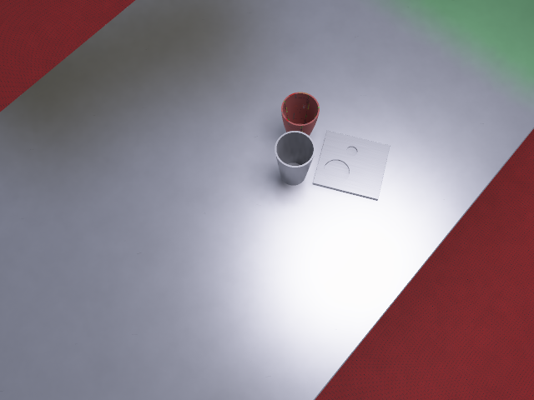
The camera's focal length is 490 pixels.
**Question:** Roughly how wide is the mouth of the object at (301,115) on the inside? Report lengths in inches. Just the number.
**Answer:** 2.6

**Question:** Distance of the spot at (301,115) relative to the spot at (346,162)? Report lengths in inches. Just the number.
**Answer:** 5.1

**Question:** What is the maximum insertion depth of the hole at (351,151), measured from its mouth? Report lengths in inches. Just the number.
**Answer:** 0.2

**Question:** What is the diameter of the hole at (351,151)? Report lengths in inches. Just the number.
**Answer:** 0.9

